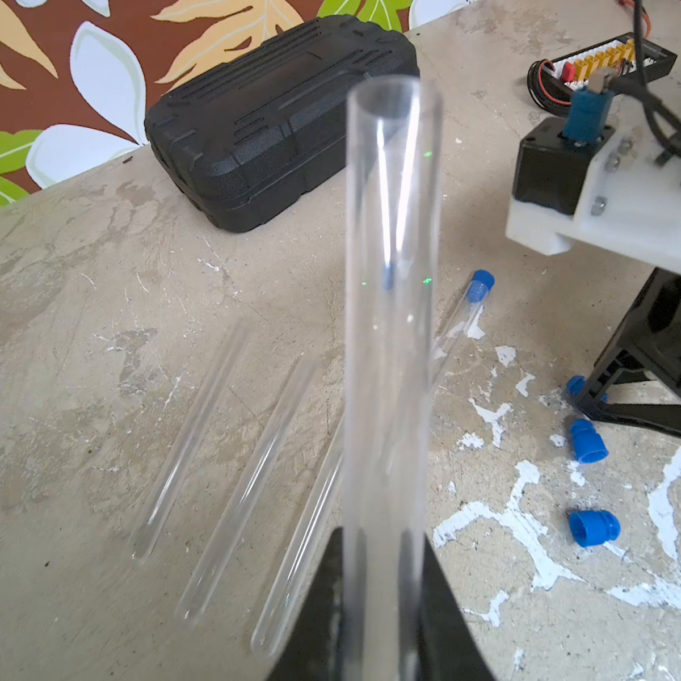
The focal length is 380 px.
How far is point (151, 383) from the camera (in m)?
0.27
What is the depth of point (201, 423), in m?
0.25
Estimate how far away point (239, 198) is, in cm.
30.7
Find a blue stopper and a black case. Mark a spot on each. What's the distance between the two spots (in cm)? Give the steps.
Blue stopper: at (596, 528), depth ~ 19.4 cm
Black case: at (248, 129), depth ~ 30.5 cm
Difference across the image ~ 32.6 cm
Depth difference = 30.5 - 19.4 = 11.1 cm
Straight-line distance = sqrt(difference across the image**2 + depth difference**2) = sqrt(32.6**2 + 11.1**2) = 34.4 cm
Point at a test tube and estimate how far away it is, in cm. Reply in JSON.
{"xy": [172, 474], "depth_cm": 23.8}
